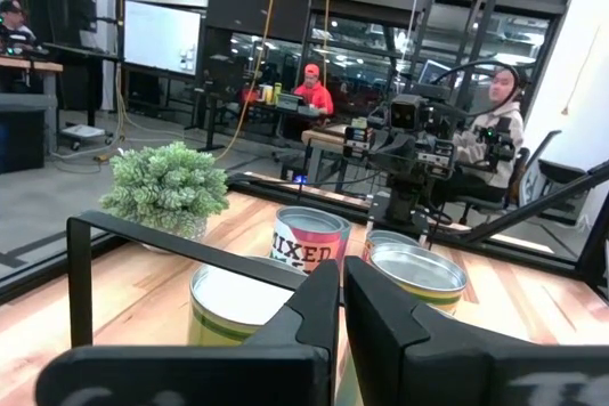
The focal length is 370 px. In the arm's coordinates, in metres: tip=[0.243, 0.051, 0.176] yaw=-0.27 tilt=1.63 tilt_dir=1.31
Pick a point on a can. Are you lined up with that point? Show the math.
Can: at (236, 301)
Spot straight below the gripper: below the picture
Error right in the picture ~ -0.033 m
Error up in the picture ~ 0.060 m
Picture right, in the arm's axes = (cos(yaw), sin(yaw)) = (cos(-0.27), sin(-0.27)) = (0.964, -0.267)
Picture up, in the arm's axes = (-sin(yaw), cos(yaw)) = (0.267, 0.964)
Move = error right * picture right + error up * picture up = -0.033 * (0.964, -0.267) + 0.060 * (0.267, 0.964) = (-0.016, 0.067) m
Target = tip + move = (0.243, 0.051) + (-0.016, 0.067) = (0.227, 0.118) m
Length of the move = sqrt((-0.016)**2 + 0.067**2) = 0.069 m
Lined up (within 0.02 m)? 0.069 >= 0.02, so no
